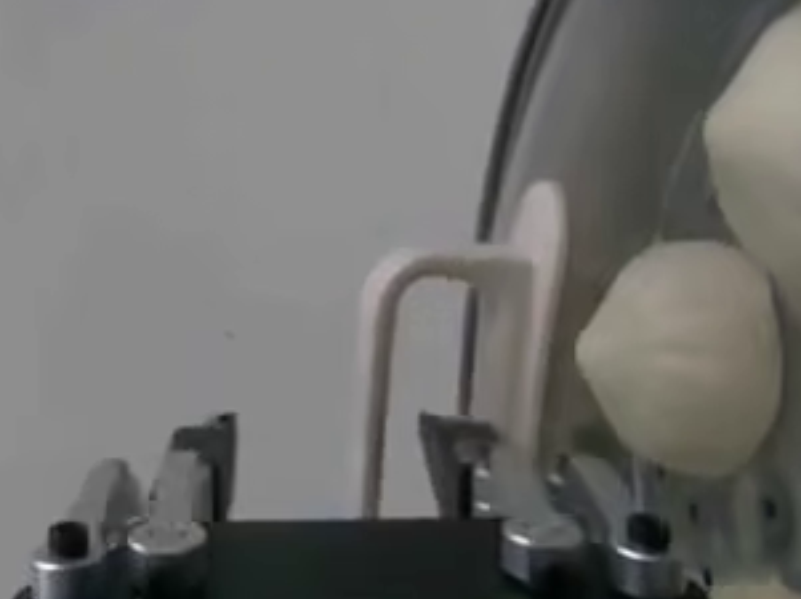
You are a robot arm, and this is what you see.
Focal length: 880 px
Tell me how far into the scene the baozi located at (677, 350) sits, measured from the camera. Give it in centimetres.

26.0

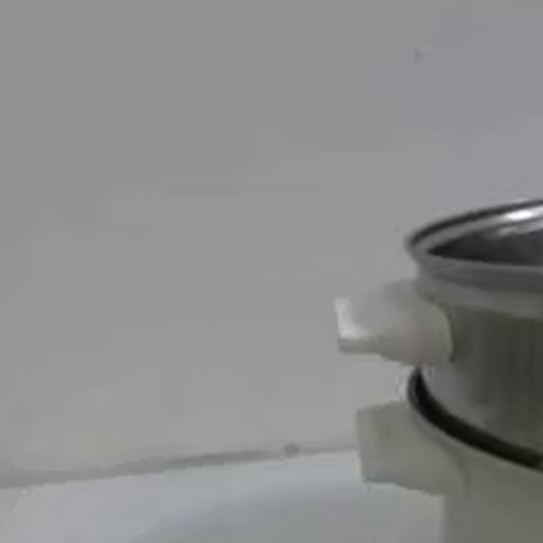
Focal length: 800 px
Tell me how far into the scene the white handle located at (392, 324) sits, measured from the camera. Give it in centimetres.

32.2

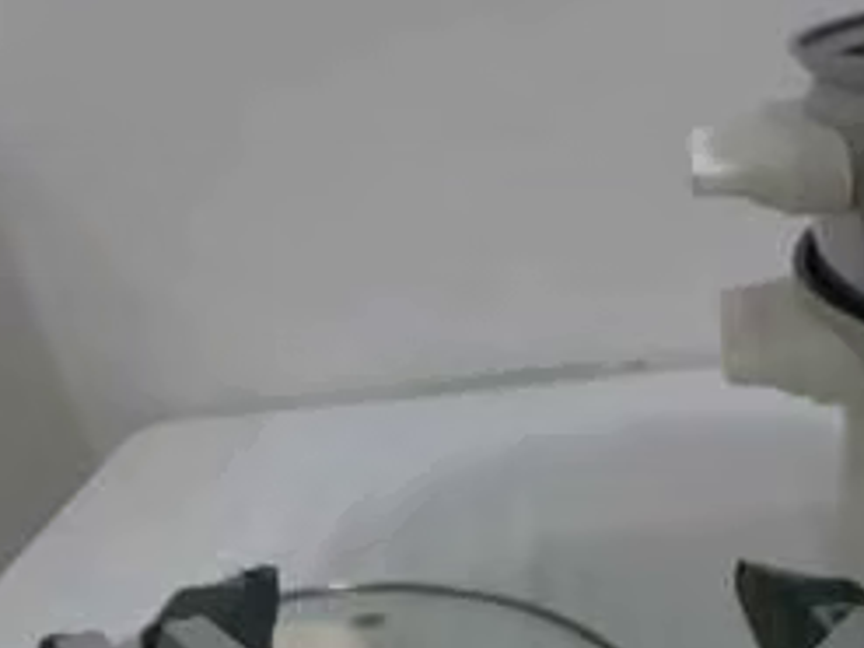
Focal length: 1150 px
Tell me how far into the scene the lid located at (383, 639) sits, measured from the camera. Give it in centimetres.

45.7

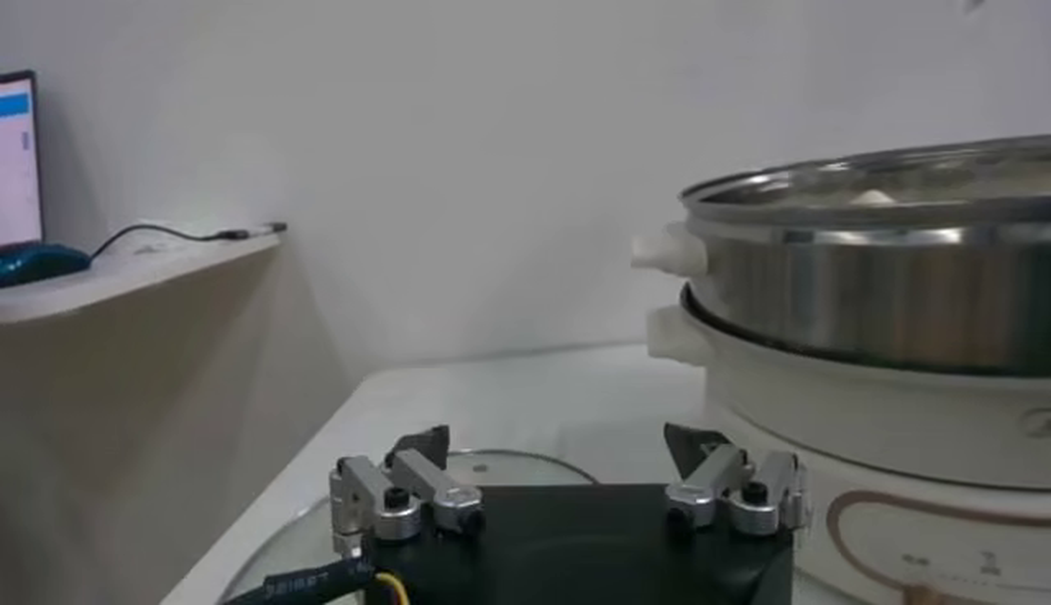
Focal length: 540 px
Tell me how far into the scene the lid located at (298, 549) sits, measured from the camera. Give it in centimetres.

40.1

